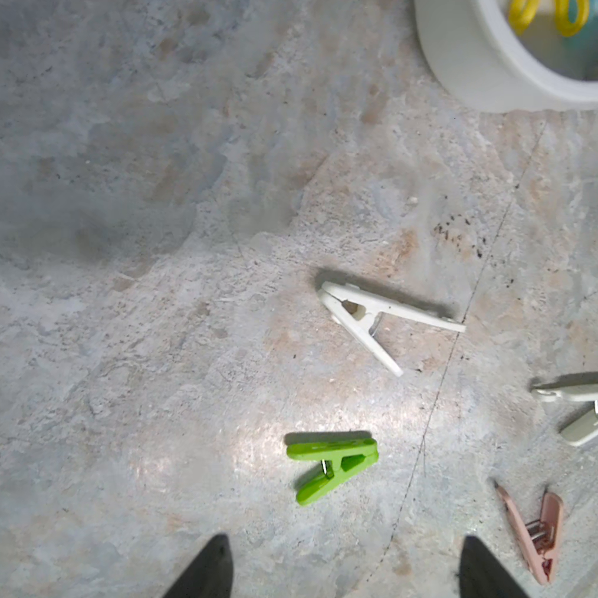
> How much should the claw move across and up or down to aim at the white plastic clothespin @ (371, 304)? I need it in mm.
Centering the claw on the white plastic clothespin @ (371, 304) means moving it 12mm to the right and 10mm up.
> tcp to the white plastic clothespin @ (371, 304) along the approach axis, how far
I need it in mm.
Depth-wise, along the approach, the white plastic clothespin @ (371, 304) lies in front of the fingers by 113mm.
